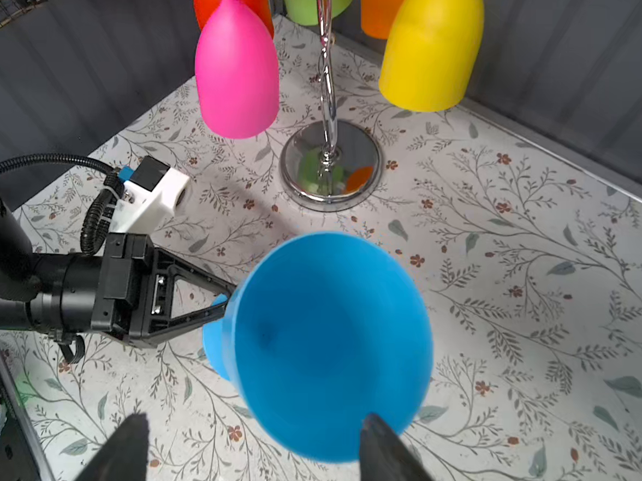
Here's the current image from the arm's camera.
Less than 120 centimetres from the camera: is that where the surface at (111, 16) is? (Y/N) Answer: Y
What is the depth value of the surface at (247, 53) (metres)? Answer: Approximately 0.292 metres
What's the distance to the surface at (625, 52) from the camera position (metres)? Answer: Approximately 0.472 metres
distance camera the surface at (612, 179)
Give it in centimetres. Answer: Approximately 54.4 centimetres
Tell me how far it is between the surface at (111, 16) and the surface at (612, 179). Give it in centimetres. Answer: Approximately 74.0 centimetres
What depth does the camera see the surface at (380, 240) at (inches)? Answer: Approximately 19.7 inches
